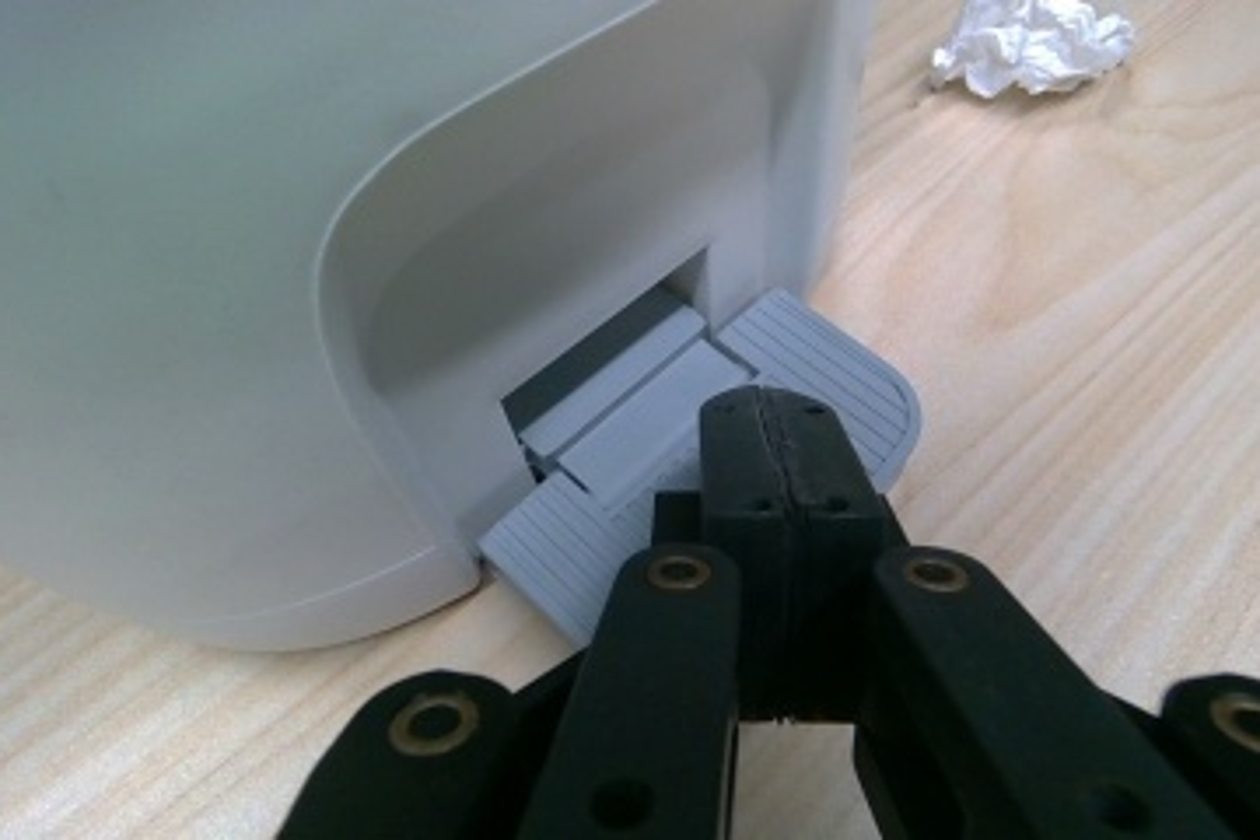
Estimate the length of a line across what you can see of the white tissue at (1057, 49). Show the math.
Physical span ≈ 4.4 cm
Edges: (936, 49), (1128, 49)
Span in pixels = 1128 − 936 = 192 px
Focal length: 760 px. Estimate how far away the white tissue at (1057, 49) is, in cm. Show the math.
Distance from the camera = focal length × physical span / span in pixels = 760 × 4.4 / 192 = 17.4 cm
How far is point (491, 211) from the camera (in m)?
0.077
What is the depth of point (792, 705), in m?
0.081
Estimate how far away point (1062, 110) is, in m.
0.187
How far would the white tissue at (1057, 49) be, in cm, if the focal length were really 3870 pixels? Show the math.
Distance from the camera = focal length × physical span / span in pixels = 3870 × 4.4 / 192 = 88.7 cm
